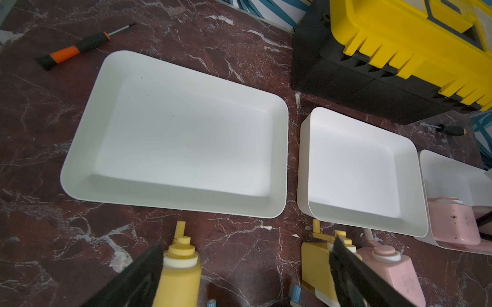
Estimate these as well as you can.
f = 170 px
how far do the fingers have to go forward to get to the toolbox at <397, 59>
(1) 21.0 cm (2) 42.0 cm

(1) 21.0 cm

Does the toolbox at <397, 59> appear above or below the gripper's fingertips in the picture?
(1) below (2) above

(2) above

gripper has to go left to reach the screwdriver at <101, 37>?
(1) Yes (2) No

(1) Yes

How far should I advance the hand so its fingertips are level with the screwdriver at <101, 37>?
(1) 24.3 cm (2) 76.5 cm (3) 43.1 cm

(1) 24.3 cm

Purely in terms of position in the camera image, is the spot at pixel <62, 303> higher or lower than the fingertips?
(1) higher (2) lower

(2) lower

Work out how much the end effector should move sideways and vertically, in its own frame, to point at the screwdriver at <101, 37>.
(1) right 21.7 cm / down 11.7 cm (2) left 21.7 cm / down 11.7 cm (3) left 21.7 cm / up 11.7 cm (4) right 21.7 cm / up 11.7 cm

(3) left 21.7 cm / up 11.7 cm

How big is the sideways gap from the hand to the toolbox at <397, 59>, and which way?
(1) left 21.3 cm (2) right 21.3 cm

(2) right 21.3 cm

